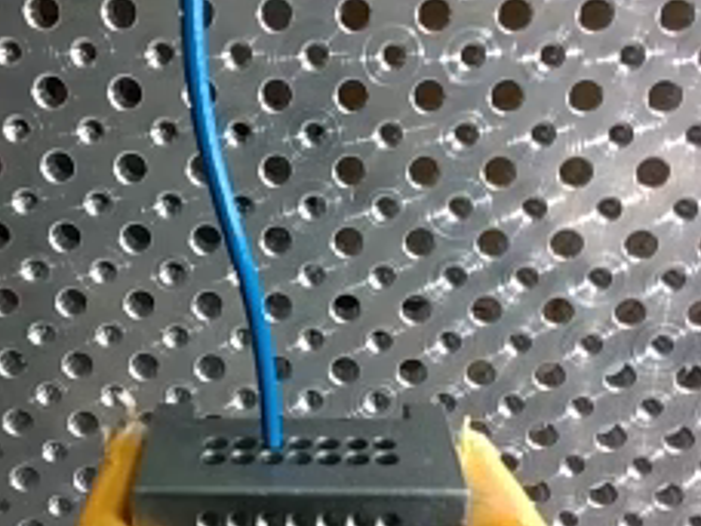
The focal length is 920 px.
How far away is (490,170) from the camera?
10.13 inches

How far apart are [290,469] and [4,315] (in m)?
0.18

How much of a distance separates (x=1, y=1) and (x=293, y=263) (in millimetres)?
102

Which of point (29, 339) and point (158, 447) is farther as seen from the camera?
point (29, 339)

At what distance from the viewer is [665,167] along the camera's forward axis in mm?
258

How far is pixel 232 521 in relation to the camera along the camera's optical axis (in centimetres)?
11.3

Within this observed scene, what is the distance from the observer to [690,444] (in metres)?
0.28

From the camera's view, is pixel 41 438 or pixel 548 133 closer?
pixel 548 133

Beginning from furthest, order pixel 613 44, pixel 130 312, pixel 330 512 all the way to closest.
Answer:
pixel 130 312, pixel 613 44, pixel 330 512

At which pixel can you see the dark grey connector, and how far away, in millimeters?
[302, 478], 114 millimeters

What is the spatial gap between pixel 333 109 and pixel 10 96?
0.283 feet

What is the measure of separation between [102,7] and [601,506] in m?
0.21

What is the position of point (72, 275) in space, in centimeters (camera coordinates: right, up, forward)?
(-8.0, -0.3, 26.3)

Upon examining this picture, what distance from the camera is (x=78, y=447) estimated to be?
281 mm

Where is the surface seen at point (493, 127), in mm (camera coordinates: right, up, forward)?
(38, 36, 252)

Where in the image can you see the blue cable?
[225, 201]

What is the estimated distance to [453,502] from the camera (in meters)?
0.11

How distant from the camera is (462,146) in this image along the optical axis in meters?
0.25

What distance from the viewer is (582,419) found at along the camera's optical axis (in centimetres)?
28.0
